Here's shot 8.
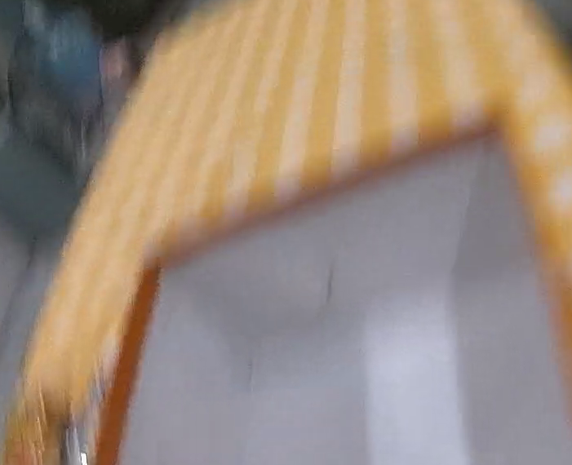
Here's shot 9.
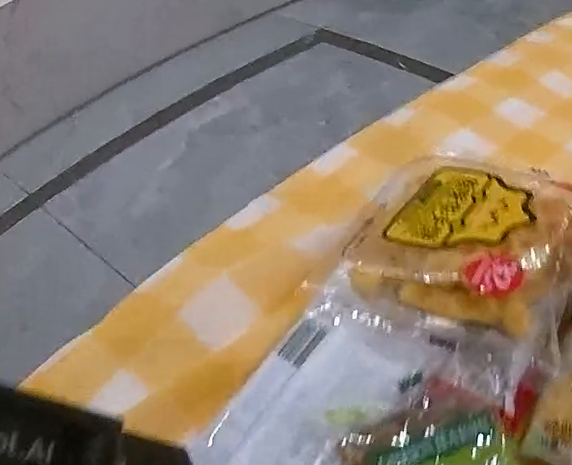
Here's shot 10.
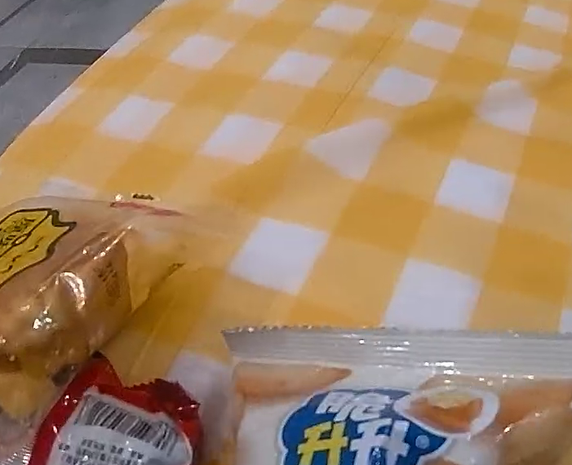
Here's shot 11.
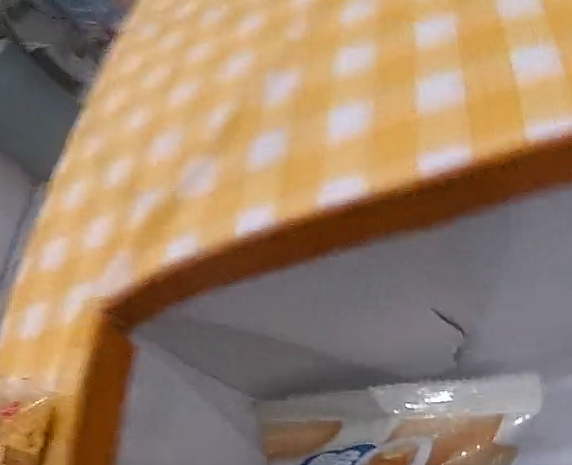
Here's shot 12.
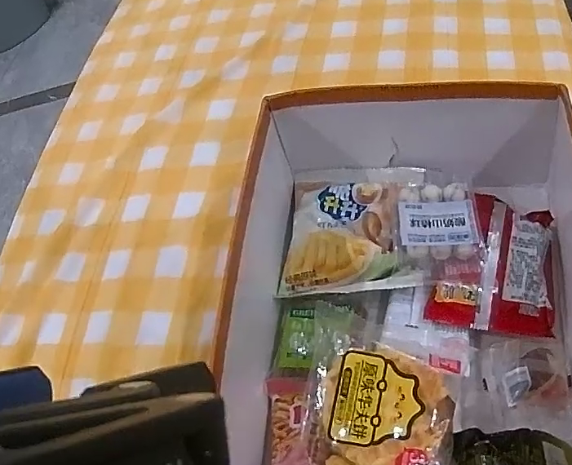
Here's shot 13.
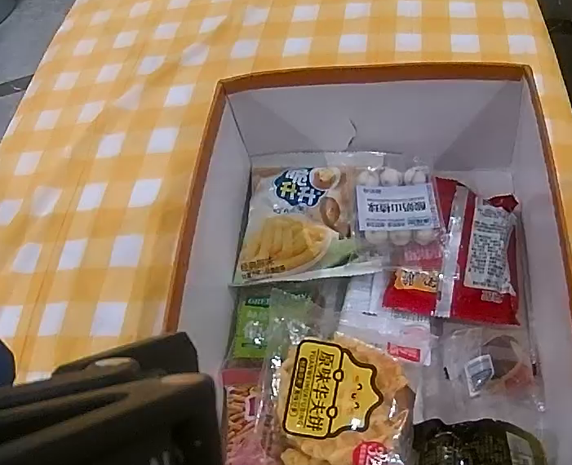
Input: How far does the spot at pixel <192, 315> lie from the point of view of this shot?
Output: 34.7cm
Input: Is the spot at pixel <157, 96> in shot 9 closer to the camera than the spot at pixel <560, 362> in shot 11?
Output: No
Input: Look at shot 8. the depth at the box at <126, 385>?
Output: 30.2cm
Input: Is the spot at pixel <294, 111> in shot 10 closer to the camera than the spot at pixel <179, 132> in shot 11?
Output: Yes
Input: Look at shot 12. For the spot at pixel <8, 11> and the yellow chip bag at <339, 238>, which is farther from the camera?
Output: The spot at pixel <8, 11>
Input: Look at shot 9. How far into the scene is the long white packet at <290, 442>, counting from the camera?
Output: 21.1cm
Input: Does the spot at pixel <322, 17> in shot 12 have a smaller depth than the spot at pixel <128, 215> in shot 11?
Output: No
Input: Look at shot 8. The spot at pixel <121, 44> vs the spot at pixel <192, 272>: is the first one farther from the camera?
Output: Yes
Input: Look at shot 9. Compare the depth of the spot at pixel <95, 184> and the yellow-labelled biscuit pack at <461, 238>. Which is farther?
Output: The spot at pixel <95, 184>
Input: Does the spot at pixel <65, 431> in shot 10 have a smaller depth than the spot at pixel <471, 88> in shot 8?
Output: Yes
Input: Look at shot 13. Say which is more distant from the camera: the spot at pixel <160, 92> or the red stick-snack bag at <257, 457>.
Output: The spot at pixel <160, 92>
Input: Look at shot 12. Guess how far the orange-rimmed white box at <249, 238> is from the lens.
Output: 39.0cm
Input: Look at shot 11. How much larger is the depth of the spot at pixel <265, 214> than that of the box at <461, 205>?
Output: 19.2cm
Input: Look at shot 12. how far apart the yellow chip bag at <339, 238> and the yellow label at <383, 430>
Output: 14.6cm
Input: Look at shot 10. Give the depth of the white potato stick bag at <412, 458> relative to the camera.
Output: 9.8cm
